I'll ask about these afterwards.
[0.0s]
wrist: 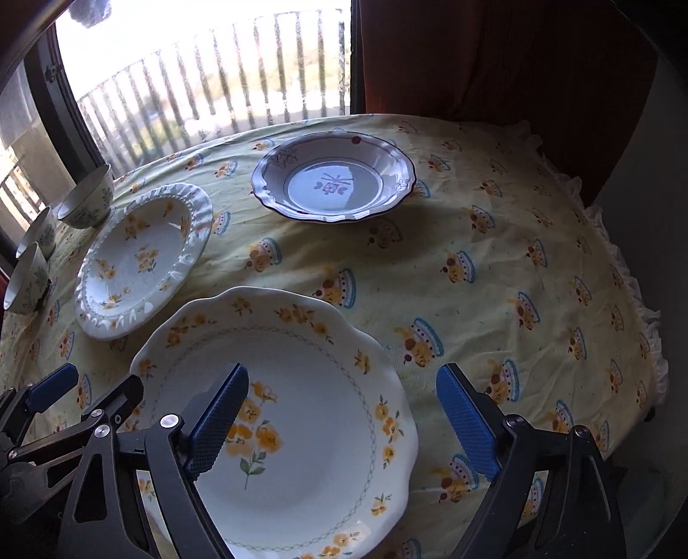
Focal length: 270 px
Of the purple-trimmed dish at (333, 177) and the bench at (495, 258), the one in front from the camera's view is the bench.
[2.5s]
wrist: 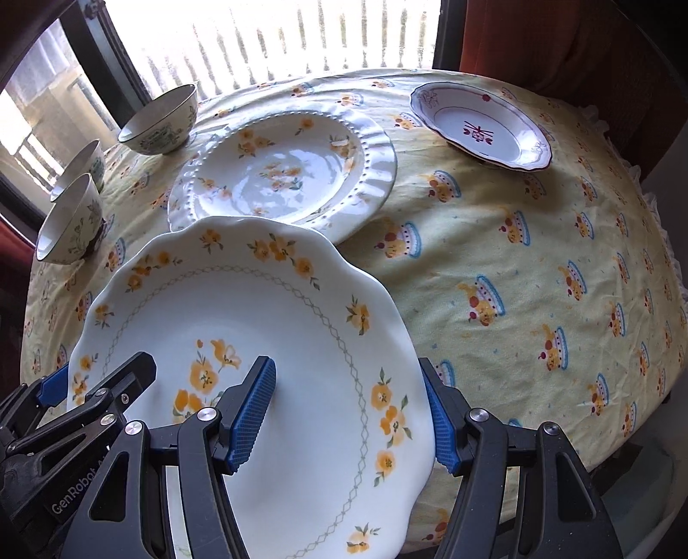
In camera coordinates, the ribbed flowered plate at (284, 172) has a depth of 23 centimeters.
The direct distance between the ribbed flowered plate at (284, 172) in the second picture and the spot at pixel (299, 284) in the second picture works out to 16 centimeters.
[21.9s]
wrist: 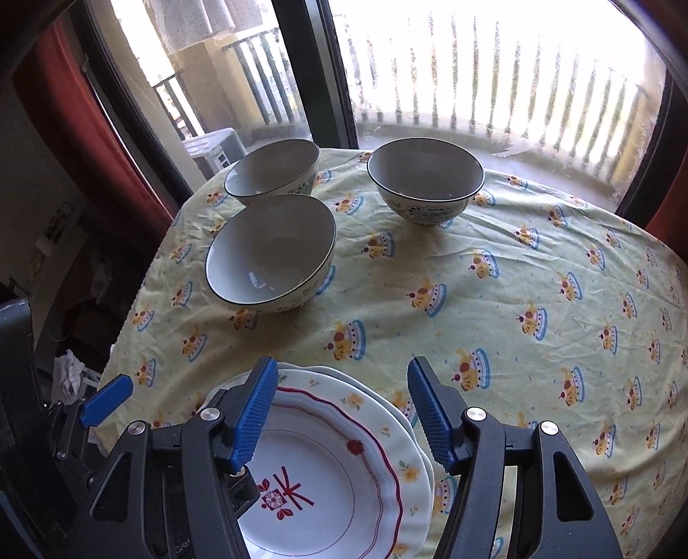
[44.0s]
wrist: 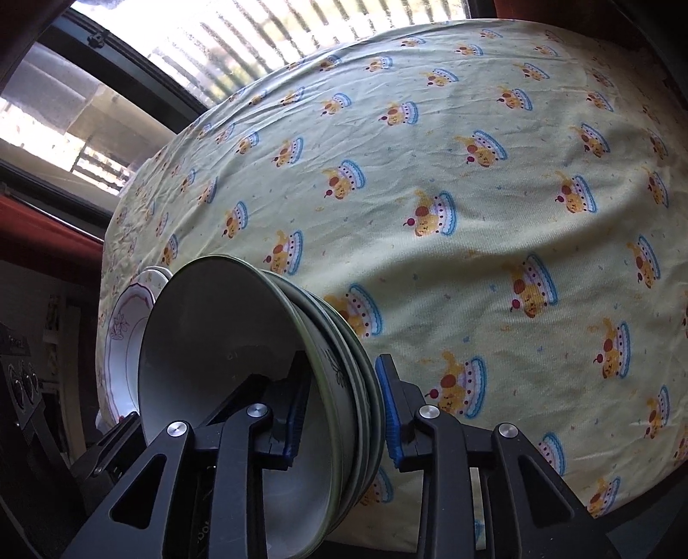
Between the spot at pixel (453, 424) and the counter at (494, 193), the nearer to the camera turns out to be the spot at pixel (453, 424).
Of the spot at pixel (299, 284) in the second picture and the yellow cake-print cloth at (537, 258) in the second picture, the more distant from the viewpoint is the yellow cake-print cloth at (537, 258) in the second picture.
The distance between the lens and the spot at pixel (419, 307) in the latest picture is 16 centimeters.
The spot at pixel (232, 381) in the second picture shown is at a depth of 12 centimeters.
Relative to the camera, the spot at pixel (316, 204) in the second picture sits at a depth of 21 centimeters.
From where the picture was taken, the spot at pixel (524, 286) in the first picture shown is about 23 centimeters away.
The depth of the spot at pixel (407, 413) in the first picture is 14 centimeters.
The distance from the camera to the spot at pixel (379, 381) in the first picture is 16 centimeters.
